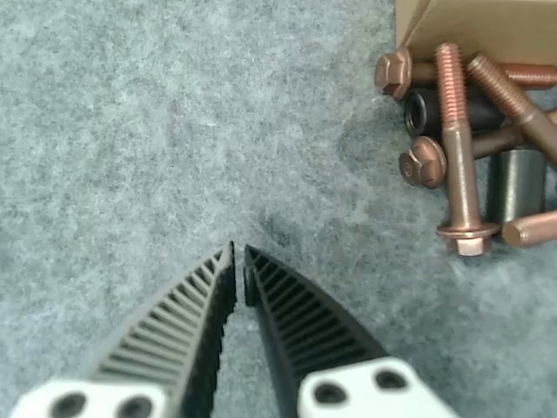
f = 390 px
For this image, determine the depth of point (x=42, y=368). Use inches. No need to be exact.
5 inches.
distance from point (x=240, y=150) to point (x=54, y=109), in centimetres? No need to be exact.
7 centimetres.
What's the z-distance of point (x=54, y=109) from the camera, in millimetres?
151 millimetres.
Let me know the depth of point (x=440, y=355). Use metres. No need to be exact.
0.13 metres.
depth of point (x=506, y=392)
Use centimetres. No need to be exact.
13 centimetres.
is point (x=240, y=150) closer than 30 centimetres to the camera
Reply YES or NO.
YES.
